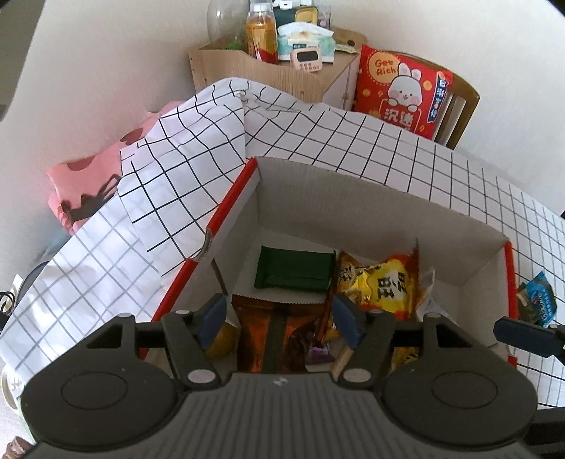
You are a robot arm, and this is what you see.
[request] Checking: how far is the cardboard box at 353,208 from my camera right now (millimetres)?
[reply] roughly 254 mm
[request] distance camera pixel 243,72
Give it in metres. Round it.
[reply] roughly 0.50 m
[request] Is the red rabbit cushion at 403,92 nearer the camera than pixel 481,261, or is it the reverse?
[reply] pixel 481,261
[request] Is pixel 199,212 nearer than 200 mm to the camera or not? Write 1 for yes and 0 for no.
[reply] 0
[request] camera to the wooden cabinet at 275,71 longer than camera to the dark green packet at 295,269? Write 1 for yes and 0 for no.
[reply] 1
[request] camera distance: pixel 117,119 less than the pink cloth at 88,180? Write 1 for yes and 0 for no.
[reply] 0
